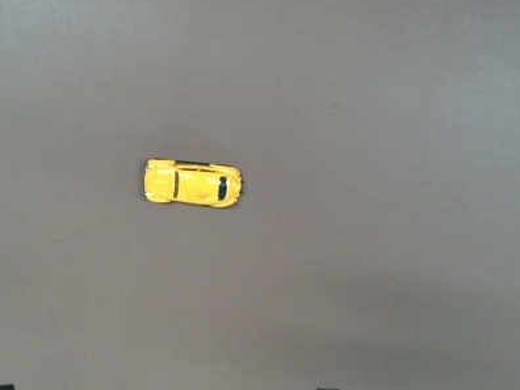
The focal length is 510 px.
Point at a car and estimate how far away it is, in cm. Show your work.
Location: (171, 180)
Edges: (145, 179), (241, 188)
Size in pixels = sqrt((241 - 145)^2 + (188 - 179)^2) = 96 px
Physical size: about 10.5 cm
Distance = focal length * physical size / size in pixels = 510 * 10.5 / 96 = 55.8 cm
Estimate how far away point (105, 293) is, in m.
0.607
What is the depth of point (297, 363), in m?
0.613
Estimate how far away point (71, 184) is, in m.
0.583
